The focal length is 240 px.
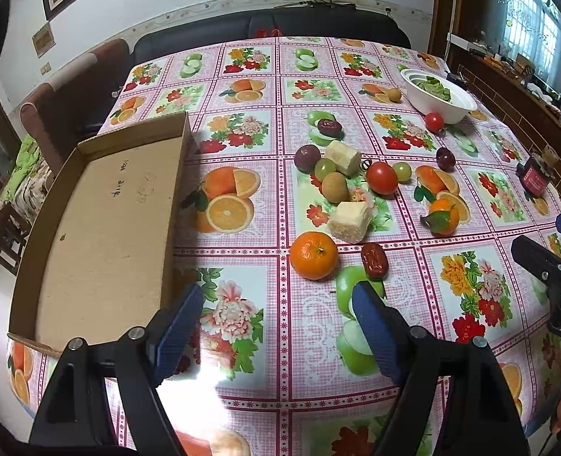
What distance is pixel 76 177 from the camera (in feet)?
0.833

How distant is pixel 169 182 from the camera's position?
0.242 meters

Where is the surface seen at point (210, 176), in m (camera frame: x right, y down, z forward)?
(-0.077, -0.057, 0.251)

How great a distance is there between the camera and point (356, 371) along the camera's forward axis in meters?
0.137

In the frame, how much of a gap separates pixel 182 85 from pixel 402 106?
0.419 m

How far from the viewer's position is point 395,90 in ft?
1.061

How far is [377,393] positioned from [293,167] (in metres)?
0.231

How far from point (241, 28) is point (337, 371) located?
1578 mm

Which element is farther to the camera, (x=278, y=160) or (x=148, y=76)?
(x=148, y=76)

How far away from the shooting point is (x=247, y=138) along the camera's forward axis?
11.32 inches

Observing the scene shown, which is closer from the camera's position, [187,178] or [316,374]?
[316,374]

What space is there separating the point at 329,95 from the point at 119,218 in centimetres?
36.1

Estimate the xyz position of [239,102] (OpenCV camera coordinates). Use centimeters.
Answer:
(-6.6, -20.2, 33.9)

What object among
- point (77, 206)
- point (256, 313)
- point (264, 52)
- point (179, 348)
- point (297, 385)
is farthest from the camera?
point (264, 52)

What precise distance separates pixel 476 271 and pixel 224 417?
0.818 ft

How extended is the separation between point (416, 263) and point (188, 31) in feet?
5.371

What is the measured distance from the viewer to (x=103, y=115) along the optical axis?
937mm

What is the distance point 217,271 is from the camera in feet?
0.615

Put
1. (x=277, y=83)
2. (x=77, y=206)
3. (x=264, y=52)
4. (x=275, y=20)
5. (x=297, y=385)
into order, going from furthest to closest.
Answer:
(x=275, y=20), (x=264, y=52), (x=277, y=83), (x=77, y=206), (x=297, y=385)

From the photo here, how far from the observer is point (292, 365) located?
0.143 m

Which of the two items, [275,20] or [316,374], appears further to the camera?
[275,20]

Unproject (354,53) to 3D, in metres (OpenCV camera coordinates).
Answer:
(0.174, -0.401, 0.416)

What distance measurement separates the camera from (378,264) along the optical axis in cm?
16.8
